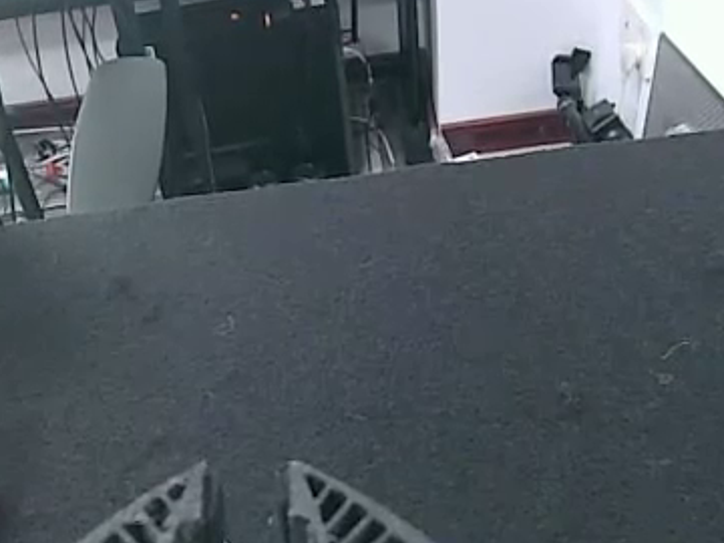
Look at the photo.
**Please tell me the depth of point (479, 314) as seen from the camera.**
I'd say 35.3 cm.

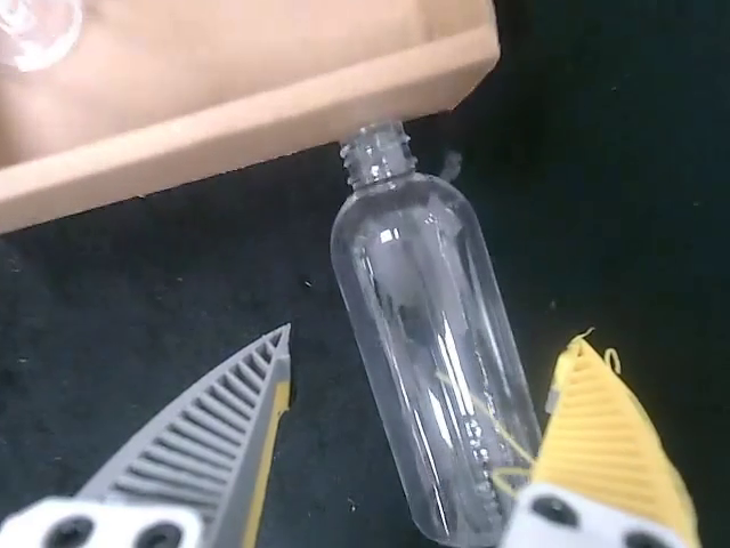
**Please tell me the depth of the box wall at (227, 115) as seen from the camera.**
I'd say 12.7 cm.

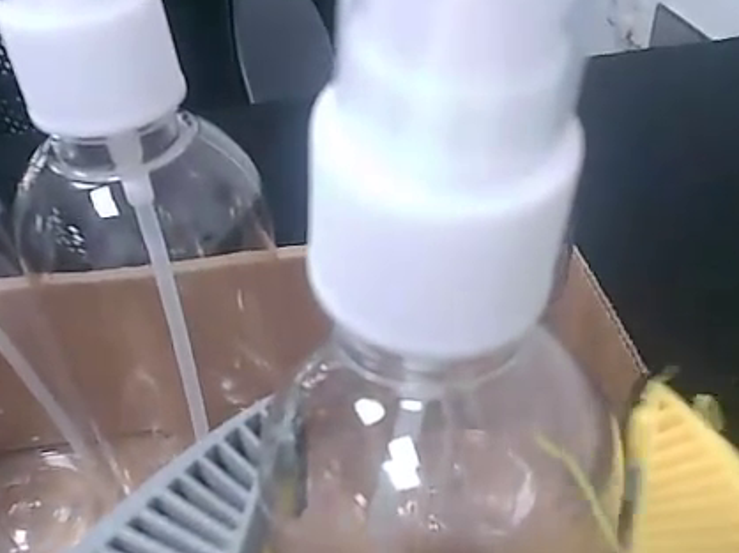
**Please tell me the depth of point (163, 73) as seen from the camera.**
I'd say 12.4 cm.

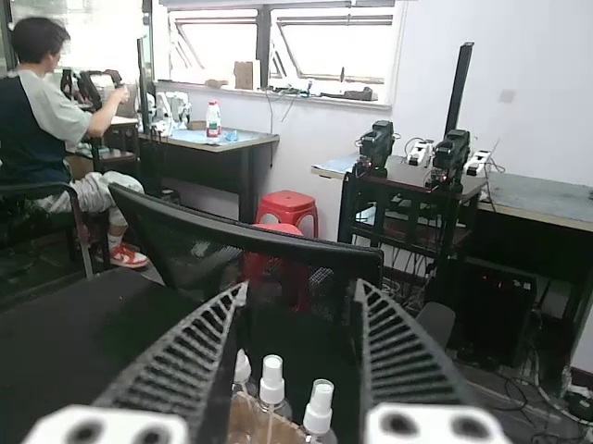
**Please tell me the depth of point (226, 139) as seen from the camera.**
I'd say 213.1 cm.

